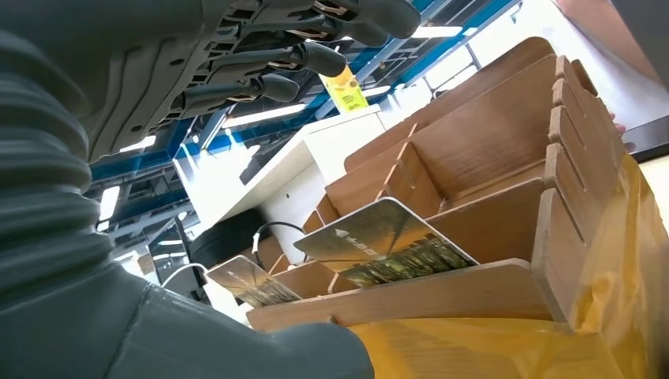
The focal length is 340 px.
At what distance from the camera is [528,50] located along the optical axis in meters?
0.184

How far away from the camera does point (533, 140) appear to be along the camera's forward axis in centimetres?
18.8

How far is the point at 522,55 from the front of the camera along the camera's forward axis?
186 millimetres
